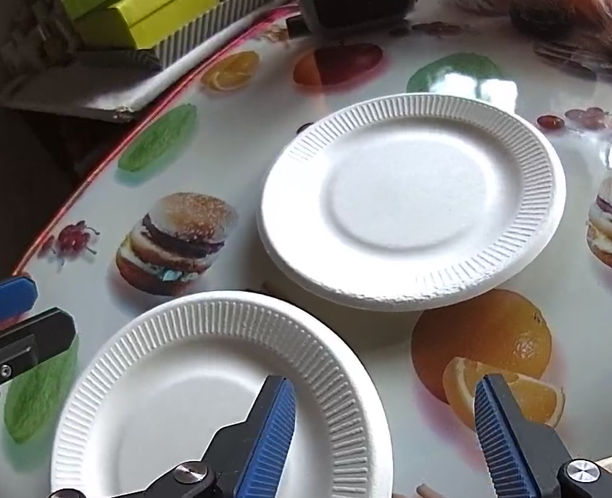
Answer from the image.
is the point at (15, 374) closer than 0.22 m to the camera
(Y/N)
Y.
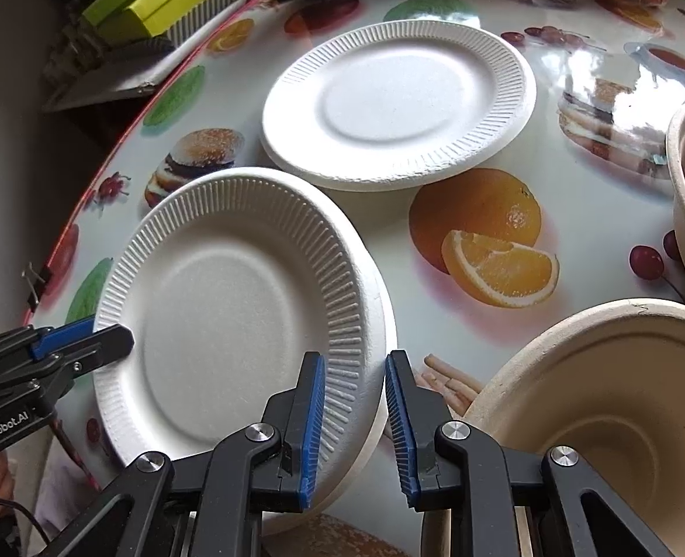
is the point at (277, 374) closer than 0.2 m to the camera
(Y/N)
Y.
